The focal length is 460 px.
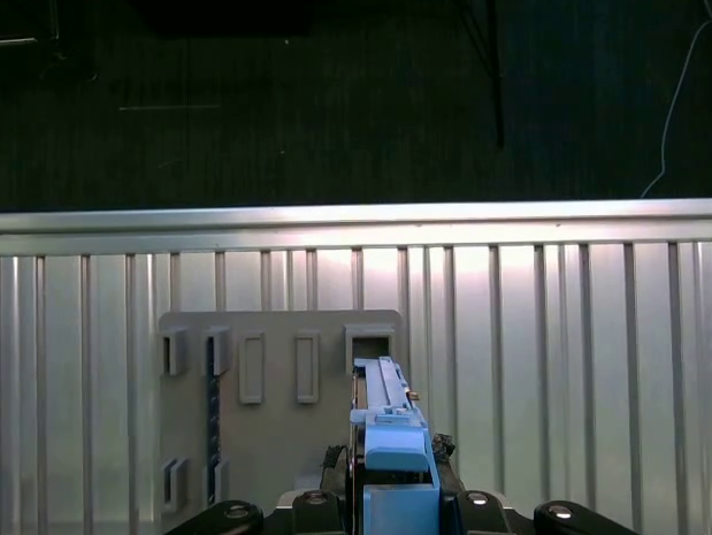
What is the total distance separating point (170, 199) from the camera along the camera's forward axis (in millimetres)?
1191

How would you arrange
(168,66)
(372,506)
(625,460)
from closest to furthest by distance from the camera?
(372,506) → (625,460) → (168,66)

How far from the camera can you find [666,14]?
1.236m

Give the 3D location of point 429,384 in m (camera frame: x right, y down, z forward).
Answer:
(0.064, 0.101, 0.392)

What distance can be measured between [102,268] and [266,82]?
94.5 cm

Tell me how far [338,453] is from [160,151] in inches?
48.12

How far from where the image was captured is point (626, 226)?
1.305ft

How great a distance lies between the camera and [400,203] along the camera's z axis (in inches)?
47.06

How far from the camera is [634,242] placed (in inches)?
15.70

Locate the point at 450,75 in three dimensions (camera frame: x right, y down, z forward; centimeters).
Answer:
(24.9, -50.7, 120.7)

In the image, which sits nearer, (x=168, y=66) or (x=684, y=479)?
(x=684, y=479)

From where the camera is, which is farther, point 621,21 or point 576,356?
point 621,21

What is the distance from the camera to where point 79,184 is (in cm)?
119.1

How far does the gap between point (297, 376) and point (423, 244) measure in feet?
0.510

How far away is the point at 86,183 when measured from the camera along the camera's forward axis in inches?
46.89

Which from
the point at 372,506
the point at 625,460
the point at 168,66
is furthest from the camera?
the point at 168,66

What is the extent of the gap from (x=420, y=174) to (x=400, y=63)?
0.298 m

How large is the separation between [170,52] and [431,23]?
27.33 inches

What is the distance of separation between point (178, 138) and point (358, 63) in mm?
510

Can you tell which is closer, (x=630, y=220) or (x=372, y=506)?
(x=372, y=506)

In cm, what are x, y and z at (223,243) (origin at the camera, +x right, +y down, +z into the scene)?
(-11.4, -2.1, 39.4)

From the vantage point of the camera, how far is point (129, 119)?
1.198 m

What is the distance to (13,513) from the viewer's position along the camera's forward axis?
38.5 cm
